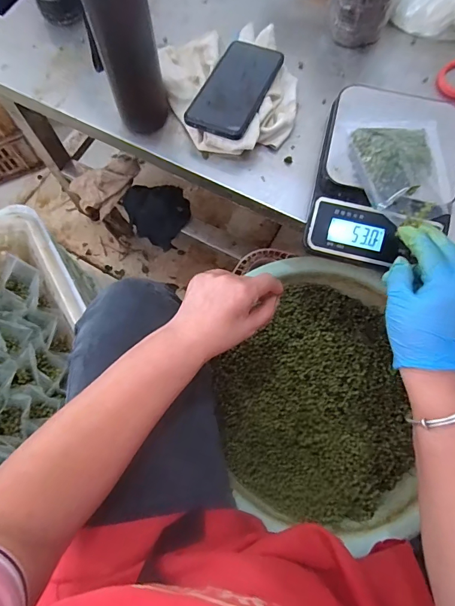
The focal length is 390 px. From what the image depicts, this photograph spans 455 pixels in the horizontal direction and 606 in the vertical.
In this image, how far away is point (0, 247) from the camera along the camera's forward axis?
0.652 m

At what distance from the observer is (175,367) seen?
35.5 cm

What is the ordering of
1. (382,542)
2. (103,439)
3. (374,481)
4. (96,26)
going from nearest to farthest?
(103,439)
(96,26)
(382,542)
(374,481)

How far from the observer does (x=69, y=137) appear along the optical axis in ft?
2.592

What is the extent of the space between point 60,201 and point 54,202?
16 mm

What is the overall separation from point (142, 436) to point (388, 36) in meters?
0.640

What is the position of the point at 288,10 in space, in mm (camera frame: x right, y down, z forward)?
(93, -450, 595)

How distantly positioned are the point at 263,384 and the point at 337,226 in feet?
0.827

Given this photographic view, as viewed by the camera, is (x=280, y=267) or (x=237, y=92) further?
(x=280, y=267)

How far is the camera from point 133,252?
0.945 metres

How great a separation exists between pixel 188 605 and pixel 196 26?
70.3 cm

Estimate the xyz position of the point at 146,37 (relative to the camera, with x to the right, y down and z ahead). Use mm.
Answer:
(-87, -286, 416)

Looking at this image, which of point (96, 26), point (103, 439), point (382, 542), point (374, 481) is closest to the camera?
point (103, 439)

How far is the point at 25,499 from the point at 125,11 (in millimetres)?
450

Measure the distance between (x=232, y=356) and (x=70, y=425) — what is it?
291mm

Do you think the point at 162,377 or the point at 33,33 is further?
the point at 33,33

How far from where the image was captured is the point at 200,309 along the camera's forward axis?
380 millimetres

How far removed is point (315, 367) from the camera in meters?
0.560

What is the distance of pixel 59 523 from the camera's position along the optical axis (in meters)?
0.303

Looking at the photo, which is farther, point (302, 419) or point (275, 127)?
point (302, 419)

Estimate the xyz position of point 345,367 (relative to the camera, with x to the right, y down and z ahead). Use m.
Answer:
(0.173, 0.094, 0.566)

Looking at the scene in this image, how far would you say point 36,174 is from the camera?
103.3 cm

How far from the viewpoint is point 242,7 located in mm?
602
